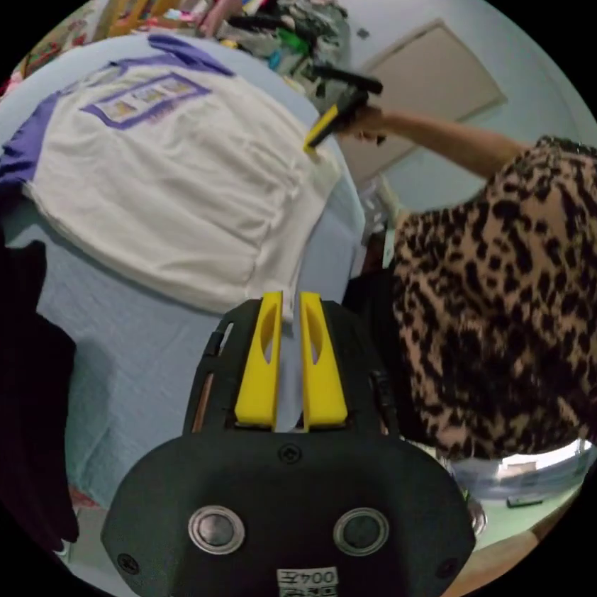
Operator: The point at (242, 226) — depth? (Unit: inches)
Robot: 9.6 inches
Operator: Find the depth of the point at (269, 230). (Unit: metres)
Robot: 0.264 metres
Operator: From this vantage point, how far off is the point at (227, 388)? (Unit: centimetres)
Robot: 6.6 centimetres
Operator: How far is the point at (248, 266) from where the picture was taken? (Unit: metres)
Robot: 0.236 metres
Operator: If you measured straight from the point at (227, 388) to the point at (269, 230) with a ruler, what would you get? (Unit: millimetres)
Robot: 236 millimetres
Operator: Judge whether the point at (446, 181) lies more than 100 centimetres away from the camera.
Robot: Yes
